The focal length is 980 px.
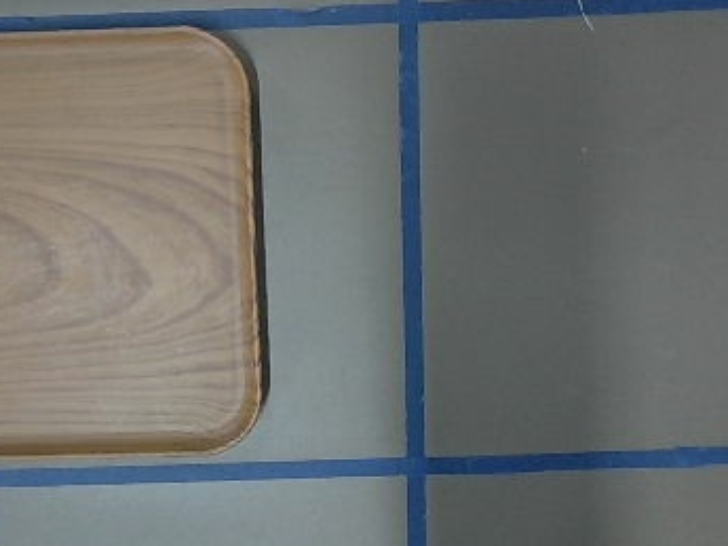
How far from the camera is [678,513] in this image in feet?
1.777

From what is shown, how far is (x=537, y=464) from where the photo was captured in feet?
1.753

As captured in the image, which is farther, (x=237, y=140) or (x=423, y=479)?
(x=423, y=479)

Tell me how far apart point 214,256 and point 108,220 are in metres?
0.058

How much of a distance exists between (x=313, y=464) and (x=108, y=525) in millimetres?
118

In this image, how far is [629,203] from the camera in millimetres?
510

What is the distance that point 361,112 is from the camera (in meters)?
0.498

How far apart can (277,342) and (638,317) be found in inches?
7.49

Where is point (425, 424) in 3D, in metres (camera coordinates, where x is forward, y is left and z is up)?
(0.528, -0.033, -0.081)

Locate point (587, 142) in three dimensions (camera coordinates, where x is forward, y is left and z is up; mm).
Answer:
(504, -114, 67)

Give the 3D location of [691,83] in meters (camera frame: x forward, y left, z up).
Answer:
(0.500, -0.165, 0.096)

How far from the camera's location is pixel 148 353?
516 millimetres

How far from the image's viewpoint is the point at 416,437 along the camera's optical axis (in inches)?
20.84

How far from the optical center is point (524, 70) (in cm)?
49.6

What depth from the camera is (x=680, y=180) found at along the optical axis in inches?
20.03

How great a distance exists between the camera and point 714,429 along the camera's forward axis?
0.533 meters

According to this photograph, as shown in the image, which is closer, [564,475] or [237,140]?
[237,140]

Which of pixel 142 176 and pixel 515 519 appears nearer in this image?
pixel 142 176

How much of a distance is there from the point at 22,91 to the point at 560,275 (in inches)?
11.56

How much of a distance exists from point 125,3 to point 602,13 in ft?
0.787

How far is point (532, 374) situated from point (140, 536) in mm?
231
